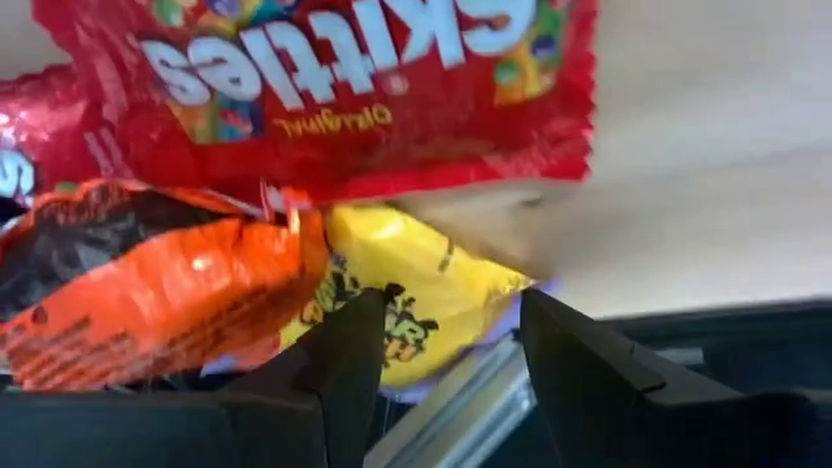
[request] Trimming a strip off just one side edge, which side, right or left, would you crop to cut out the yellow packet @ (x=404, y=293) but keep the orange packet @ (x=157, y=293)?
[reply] right
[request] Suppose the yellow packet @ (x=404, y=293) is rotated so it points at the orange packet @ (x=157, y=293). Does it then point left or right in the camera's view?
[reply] left
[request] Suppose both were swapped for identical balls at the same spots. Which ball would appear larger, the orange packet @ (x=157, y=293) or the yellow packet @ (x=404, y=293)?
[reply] the orange packet
